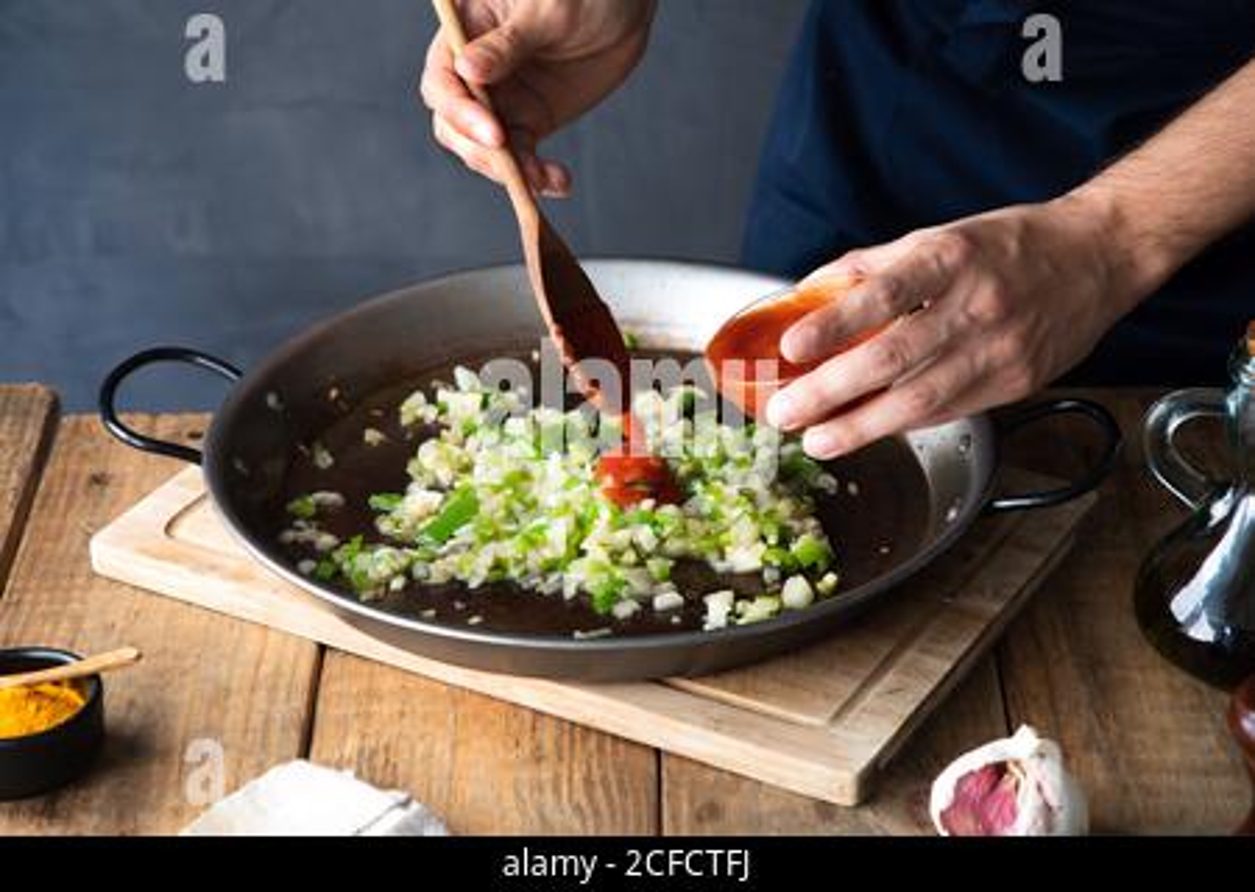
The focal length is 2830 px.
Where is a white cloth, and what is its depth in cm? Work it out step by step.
Position in the image: (316, 806)
Endpoints: (191, 823), (447, 829)
Apparent size = √((447 - 191)² + (829 - 823)²) = 256 px
True size ≈ 9.8 cm
Distance = focal length · true size / apparent size = 2830 · 9.8 / 256 = 108.3 cm
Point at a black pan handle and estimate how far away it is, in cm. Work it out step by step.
Position in the image: (151, 360)
Endpoints: (112, 433), (207, 355)
Apparent size = √((207 - 112)² + (433 - 355)²) = 123 px
True size ≈ 5.3 cm
Distance = focal length · true size / apparent size = 2830 · 5.3 / 123 = 121.9 cm
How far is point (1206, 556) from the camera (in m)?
1.150
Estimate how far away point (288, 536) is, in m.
1.235
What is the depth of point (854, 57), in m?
1.480
